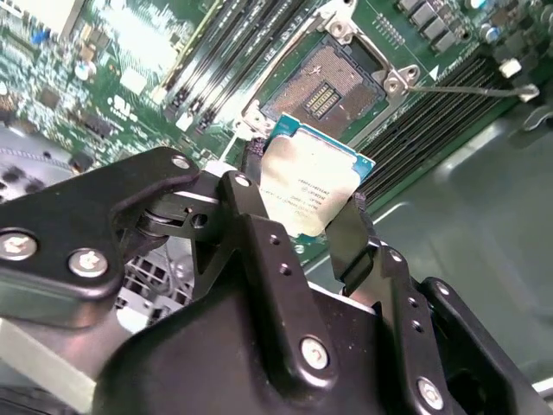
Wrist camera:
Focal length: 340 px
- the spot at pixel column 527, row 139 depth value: 19.5cm
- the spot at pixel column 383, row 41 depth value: 19.1cm
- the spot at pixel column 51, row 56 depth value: 20.1cm
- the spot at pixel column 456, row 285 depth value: 17.5cm
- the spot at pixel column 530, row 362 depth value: 13.3cm
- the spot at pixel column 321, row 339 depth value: 6.5cm
